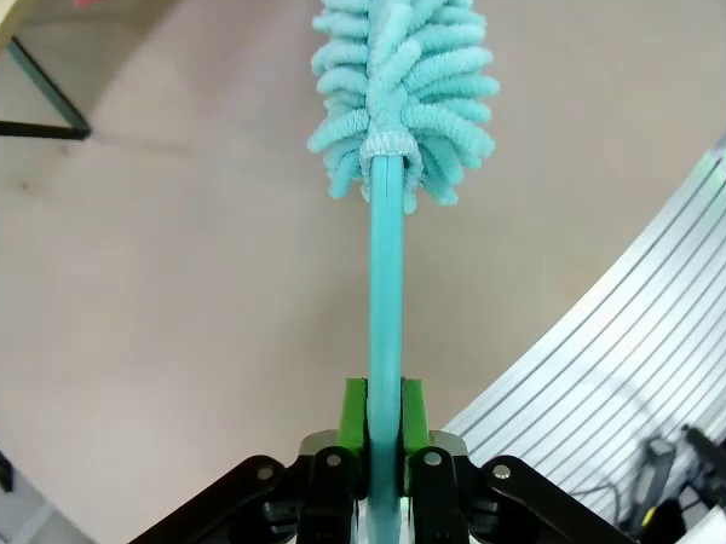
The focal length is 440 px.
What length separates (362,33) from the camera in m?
0.12

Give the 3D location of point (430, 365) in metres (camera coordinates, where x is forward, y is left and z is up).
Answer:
(0.350, -0.055, -0.076)

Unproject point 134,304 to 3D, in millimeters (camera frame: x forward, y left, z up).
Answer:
(342, 196, -27)

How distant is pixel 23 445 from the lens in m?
0.38

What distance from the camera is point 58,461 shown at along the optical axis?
0.38m

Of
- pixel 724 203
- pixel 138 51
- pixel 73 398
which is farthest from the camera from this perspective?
pixel 724 203

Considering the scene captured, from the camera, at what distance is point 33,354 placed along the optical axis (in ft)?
1.16

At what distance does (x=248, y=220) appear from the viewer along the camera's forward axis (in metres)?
0.33

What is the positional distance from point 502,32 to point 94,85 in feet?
1.11

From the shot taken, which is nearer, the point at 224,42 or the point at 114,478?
the point at 224,42

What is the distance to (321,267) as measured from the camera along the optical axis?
335mm

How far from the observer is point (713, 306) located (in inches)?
19.07

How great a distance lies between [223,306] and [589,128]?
330 millimetres

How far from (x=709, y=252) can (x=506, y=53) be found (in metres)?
0.43

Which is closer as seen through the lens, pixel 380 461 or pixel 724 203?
pixel 380 461

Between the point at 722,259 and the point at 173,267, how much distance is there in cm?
67.4

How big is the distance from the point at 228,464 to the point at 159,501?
0.11 metres

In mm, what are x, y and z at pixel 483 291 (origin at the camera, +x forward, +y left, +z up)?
(337, -95, -16)

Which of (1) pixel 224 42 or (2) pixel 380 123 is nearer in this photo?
(2) pixel 380 123

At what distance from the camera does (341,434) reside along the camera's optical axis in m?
0.12

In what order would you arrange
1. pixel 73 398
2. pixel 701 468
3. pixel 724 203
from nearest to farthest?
pixel 73 398 < pixel 724 203 < pixel 701 468

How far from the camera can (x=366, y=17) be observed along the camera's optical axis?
123 mm

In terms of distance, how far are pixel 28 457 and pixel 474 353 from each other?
0.52 metres
